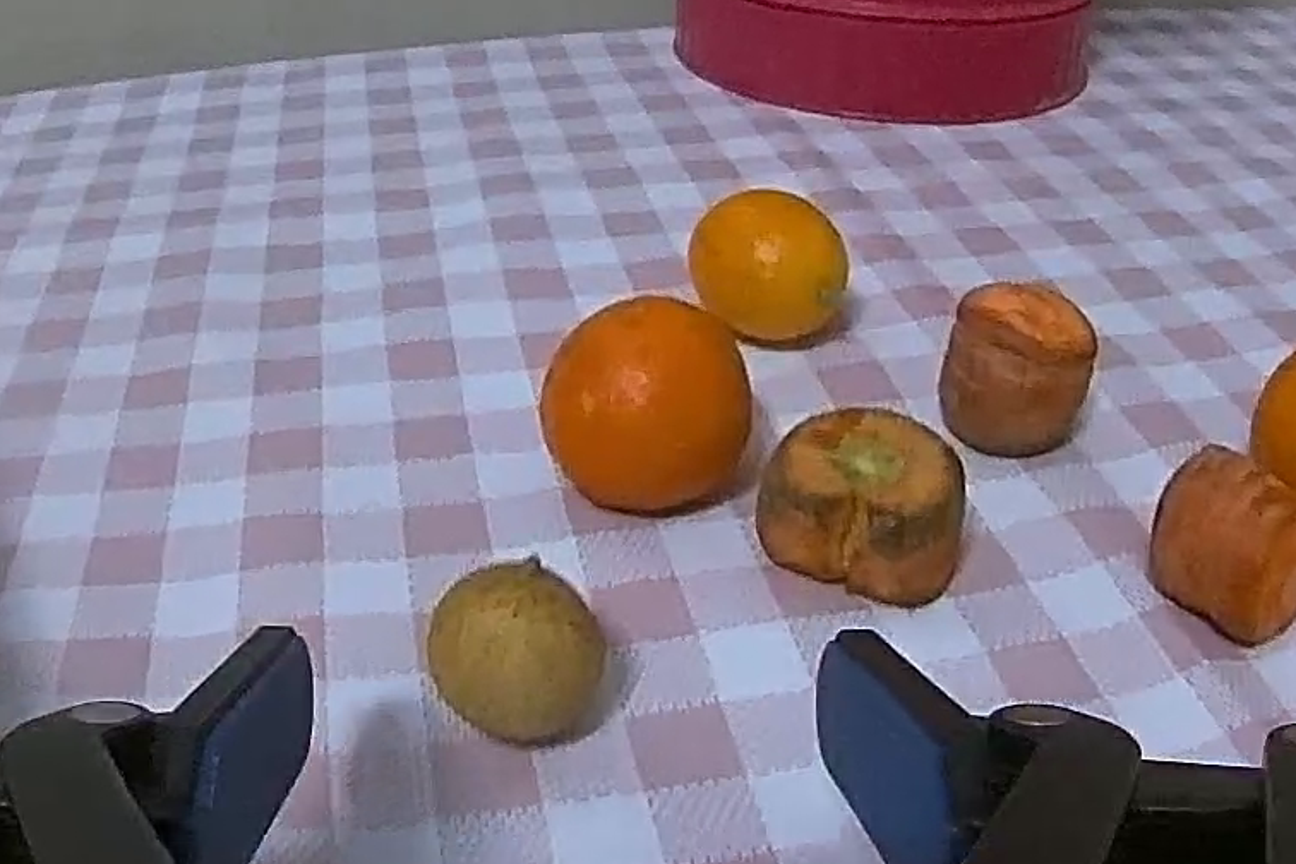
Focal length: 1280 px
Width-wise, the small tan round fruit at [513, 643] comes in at 3 cm.
